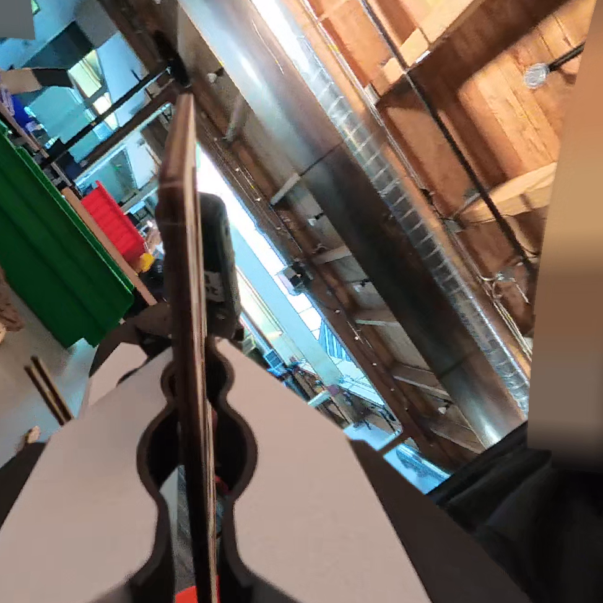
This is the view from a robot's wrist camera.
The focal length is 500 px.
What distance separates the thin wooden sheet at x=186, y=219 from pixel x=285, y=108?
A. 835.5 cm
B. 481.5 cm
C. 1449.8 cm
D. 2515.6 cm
B
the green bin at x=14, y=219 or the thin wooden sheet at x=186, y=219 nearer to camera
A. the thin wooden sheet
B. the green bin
A
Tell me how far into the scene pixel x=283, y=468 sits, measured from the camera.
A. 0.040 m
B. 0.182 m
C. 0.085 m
C
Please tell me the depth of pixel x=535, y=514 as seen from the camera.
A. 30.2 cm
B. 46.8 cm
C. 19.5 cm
A
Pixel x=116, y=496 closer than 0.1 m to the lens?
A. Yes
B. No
A
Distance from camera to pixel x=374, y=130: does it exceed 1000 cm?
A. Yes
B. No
B
